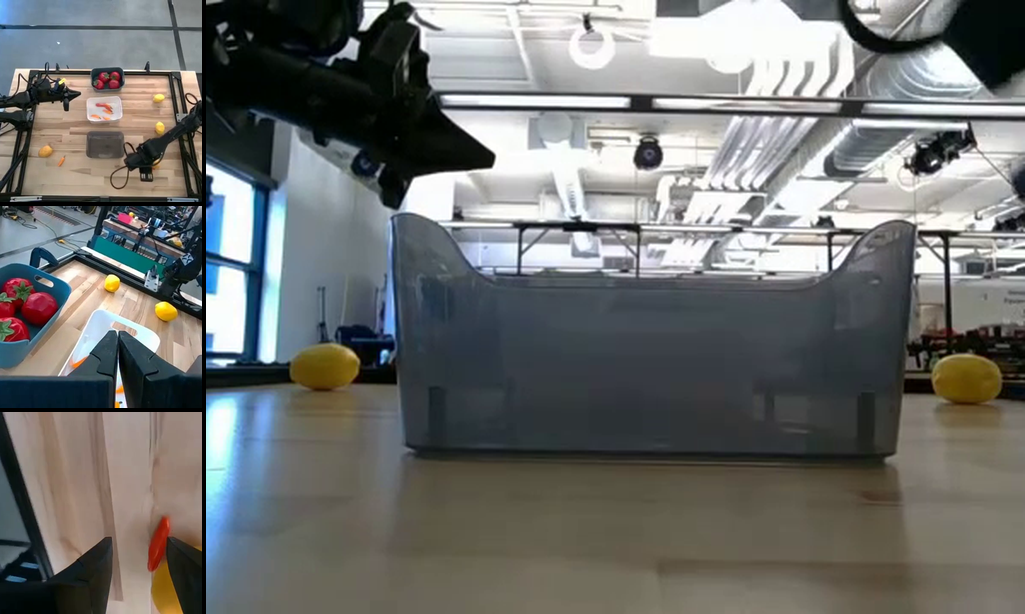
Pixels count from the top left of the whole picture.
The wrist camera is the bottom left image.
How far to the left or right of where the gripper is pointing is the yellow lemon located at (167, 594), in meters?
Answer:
0.024 meters to the right
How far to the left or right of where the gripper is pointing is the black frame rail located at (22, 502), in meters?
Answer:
0.127 meters to the left
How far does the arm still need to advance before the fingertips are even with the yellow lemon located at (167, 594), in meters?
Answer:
0.020 meters
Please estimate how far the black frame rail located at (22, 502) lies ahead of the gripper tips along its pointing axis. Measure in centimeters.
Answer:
9.8 centimeters
